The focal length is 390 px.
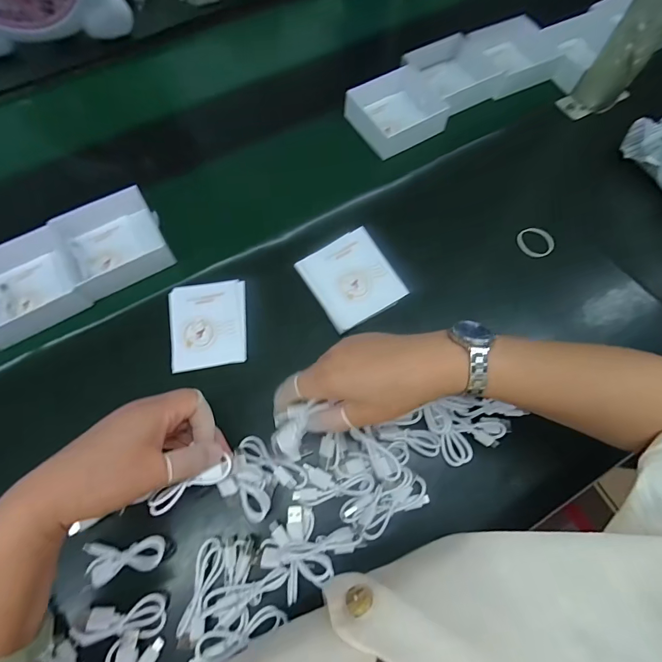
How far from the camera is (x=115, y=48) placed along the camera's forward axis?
0.611m

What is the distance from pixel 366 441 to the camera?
1.138 feet

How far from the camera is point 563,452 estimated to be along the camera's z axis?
0.351 m

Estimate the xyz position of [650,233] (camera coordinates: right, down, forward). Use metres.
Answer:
(0.394, -0.120, 0.479)

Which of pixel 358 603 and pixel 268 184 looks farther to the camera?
pixel 268 184

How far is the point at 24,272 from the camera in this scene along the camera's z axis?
0.450 meters

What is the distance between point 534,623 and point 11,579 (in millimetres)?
276

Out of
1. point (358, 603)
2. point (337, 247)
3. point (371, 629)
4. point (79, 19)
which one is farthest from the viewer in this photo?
point (79, 19)

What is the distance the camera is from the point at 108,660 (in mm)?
299

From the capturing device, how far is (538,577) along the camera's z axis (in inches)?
8.01

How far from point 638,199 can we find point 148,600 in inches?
26.57

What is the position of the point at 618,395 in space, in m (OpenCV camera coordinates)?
(0.214, 0.048, 0.289)

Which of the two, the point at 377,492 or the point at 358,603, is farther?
the point at 377,492

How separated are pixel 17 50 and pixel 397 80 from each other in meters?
0.566

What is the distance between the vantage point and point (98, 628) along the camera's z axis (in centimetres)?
30.5

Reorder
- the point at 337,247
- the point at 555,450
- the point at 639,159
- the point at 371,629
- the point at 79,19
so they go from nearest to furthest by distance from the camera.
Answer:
1. the point at 371,629
2. the point at 555,450
3. the point at 337,247
4. the point at 639,159
5. the point at 79,19

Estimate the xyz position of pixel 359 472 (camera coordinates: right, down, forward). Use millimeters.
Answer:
(26, 129, 354)

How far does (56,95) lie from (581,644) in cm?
91.3

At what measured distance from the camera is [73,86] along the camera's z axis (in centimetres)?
64.8

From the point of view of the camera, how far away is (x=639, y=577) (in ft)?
0.571

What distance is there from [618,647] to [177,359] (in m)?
0.374

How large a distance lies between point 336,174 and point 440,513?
0.420m
